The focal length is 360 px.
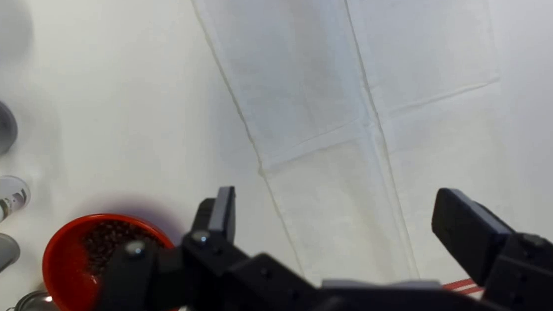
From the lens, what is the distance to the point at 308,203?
0.438 metres

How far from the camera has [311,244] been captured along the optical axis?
457mm

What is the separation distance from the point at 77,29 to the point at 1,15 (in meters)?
0.076

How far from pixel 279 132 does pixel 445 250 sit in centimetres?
25.9

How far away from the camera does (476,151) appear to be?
42.3 cm

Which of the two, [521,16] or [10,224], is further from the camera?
[10,224]

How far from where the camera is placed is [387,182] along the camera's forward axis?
432 mm

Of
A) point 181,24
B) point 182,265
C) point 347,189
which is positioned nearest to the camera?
point 182,265

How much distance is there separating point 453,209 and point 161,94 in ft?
1.077

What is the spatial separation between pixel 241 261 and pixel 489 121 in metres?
0.404

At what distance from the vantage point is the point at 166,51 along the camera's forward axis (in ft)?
1.253

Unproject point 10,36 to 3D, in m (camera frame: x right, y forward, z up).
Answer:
(-0.277, 0.373, 0.124)

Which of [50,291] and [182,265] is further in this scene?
[50,291]

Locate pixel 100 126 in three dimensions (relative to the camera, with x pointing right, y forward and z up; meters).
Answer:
(-0.199, 0.405, 0.033)

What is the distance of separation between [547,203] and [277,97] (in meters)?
0.348

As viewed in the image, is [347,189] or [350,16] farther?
[347,189]

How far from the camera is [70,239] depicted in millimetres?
415

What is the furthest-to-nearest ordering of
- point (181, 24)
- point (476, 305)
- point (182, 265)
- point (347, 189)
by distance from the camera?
1. point (347, 189)
2. point (181, 24)
3. point (182, 265)
4. point (476, 305)

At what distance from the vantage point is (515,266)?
0.324 feet

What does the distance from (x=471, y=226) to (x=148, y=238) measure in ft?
1.251

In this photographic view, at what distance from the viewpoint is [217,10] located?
37.1 centimetres

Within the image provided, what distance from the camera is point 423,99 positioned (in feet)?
1.322

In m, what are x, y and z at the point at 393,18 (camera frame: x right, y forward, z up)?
(0.119, 0.377, 0.140)
